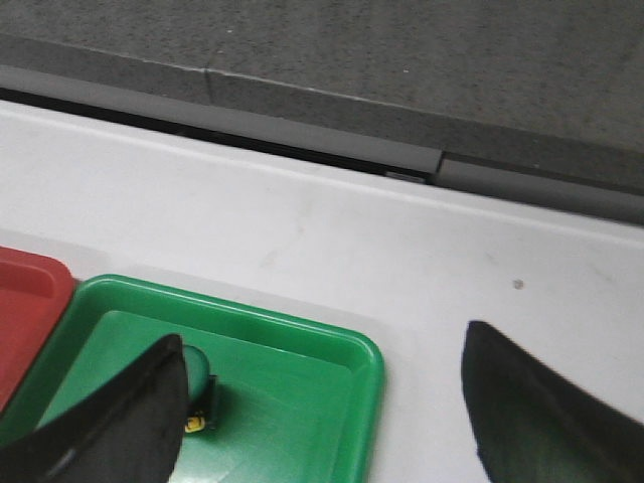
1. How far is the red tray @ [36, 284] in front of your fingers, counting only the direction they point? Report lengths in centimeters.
26.1 centimeters or so.
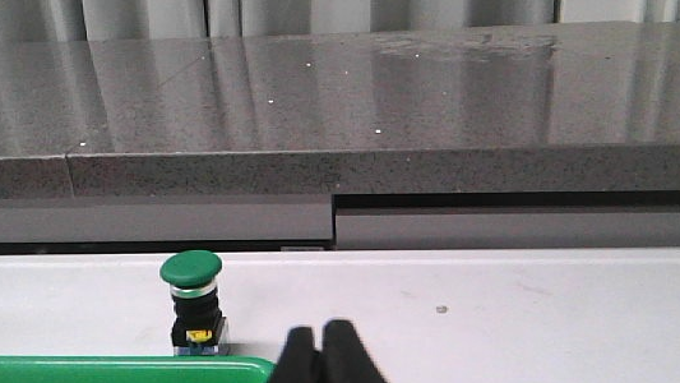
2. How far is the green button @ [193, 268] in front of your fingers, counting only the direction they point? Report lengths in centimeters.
25.5 centimeters or so.
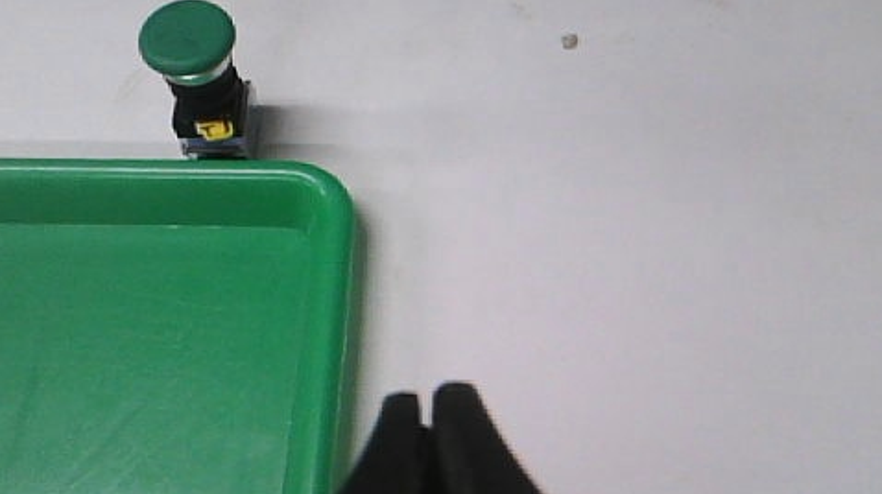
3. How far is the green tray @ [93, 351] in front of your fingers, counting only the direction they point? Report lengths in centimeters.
23.2 centimeters or so.
